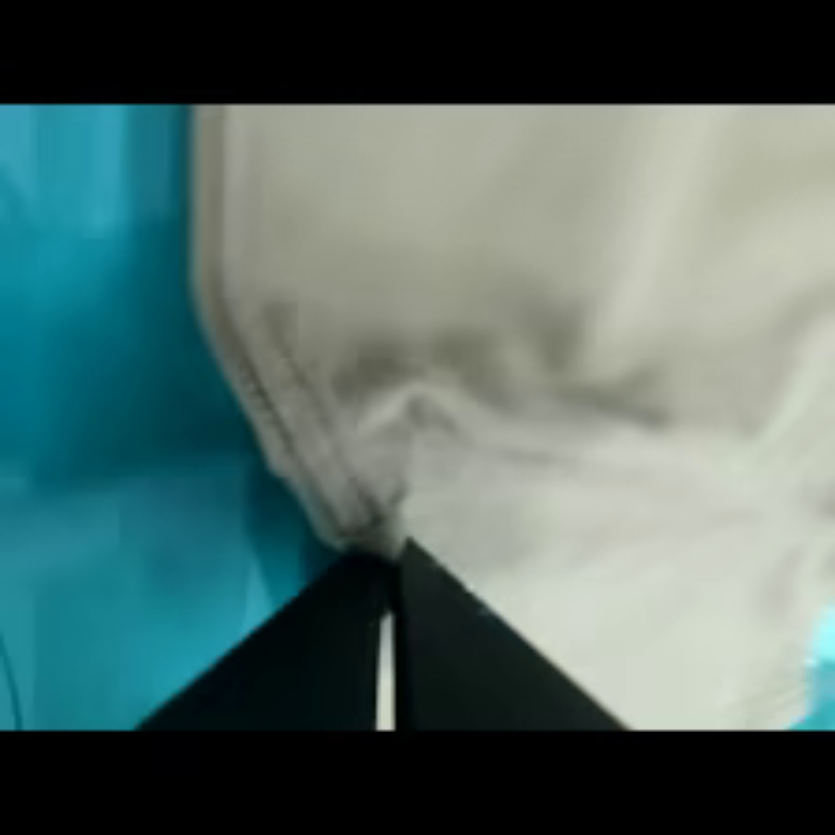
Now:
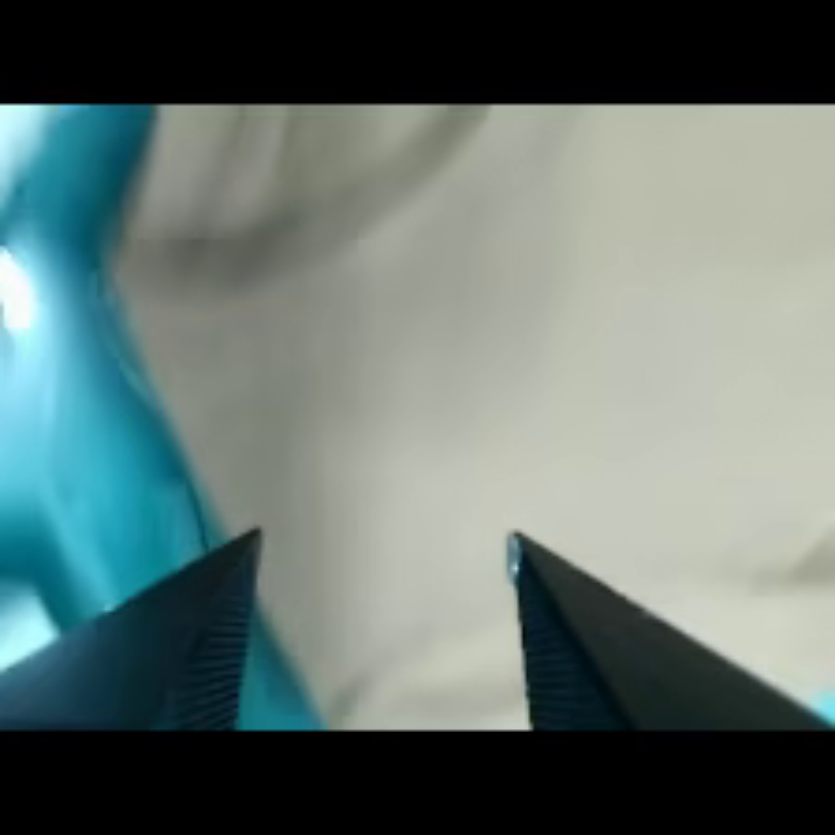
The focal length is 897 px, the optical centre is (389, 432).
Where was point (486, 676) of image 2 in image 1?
out of view
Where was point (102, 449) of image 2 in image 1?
out of view
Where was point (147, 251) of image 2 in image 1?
out of view
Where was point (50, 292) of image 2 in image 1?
out of view
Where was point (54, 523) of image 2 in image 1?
out of view
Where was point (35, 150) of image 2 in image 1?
out of view
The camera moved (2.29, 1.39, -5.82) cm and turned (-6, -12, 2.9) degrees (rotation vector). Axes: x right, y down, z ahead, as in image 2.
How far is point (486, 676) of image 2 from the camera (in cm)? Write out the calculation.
Same point in image 1: out of view, so can't triangulate
Depth ~ 35.1 cm
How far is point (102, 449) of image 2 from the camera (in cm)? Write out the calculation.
Same point in image 1: out of view, so can't triangulate
Depth ~ 25.7 cm
